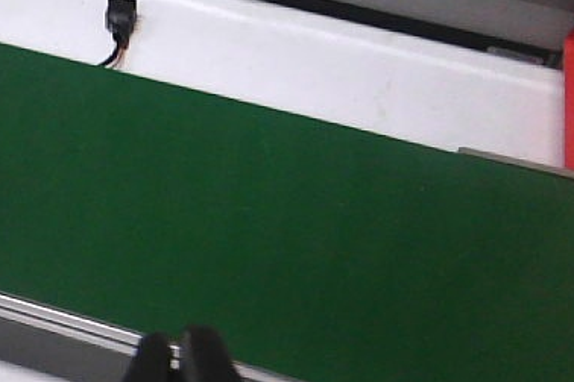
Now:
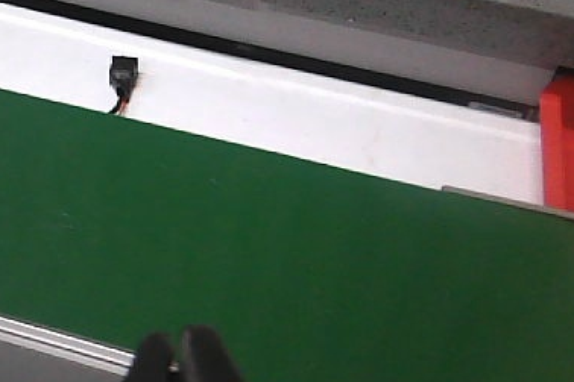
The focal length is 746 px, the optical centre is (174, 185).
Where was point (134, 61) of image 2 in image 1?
[132, 3]
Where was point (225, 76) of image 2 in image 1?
[229, 18]
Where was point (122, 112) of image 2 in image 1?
[120, 61]
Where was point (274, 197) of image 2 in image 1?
[280, 161]
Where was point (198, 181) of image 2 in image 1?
[200, 142]
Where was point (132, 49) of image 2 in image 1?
out of view
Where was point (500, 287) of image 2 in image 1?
[517, 258]
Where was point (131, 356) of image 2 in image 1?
[129, 336]
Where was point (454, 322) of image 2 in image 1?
[468, 297]
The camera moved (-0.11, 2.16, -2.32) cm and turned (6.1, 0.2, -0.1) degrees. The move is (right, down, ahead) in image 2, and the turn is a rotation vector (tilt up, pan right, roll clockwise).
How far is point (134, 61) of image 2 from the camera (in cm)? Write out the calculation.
In image 1: (132, 3)
Lens distortion: small
With the camera's turn undone = (132, 3) rotated by (-6.1, -0.2, 0.1) degrees = (130, 85)
Parallax in y = 85 − 61 = 24 px
Pixels from centre = 85 − 185 = -100 px
Depth = (focal length × move down − pixels from centre × move ahead) / parallax = (746 × 2.16 − (-100) × (-2.32)) / 24 = (1611.36 − 232) / 24 = 1379.36 / 24 = 57.5 cm
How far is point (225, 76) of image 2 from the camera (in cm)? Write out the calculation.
In image 1: (229, 18)
Lens distortion: small
With the camera's turn undone = (229, 18) rotated by (-6.1, -0.2, 0.1) degrees = (226, 100)
Parallax in y = 100 − 76 = 24 px
Pixels from centre = 100 − 185 = -85 px
Depth = (focal length × move down − pixels from centre × move ahead) / parallax = (746 × 2.16 − (-85) × (-2.32)) / 24 = (1611.36 − 197.2) / 24 = 1414.16 / 24 = 58.9 cm
